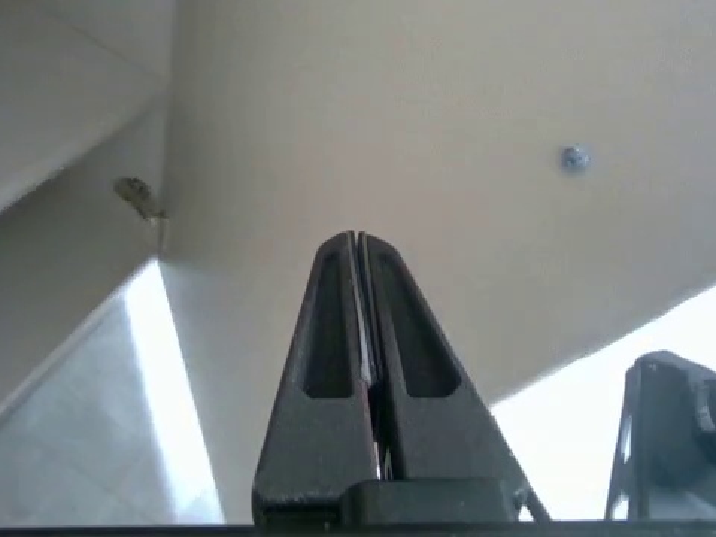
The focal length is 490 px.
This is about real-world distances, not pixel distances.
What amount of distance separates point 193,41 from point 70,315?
0.394m

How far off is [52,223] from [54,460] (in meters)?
0.320

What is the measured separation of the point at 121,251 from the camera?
0.674 metres

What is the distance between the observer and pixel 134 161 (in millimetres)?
543

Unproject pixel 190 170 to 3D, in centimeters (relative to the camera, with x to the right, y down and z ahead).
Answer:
(-18.7, -10.9, 53.3)

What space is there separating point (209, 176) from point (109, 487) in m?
0.437

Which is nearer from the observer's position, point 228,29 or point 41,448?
point 228,29

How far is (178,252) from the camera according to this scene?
0.654 m

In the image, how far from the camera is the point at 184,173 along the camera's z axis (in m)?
0.537

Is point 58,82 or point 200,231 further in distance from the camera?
point 200,231

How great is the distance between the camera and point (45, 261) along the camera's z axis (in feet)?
2.036

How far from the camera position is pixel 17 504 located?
56.9 cm

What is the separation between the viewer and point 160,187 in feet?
1.839

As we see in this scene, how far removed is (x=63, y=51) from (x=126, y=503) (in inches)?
21.54

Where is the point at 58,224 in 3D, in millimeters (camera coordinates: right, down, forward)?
(-418, -62, 652)

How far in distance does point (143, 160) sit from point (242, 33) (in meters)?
0.211

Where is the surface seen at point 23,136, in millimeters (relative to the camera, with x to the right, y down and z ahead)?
(-279, -110, 387)

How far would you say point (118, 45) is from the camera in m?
0.444

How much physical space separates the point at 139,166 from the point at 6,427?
39.6cm

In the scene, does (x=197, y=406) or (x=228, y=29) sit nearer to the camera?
(x=228, y=29)

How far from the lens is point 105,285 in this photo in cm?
64.6
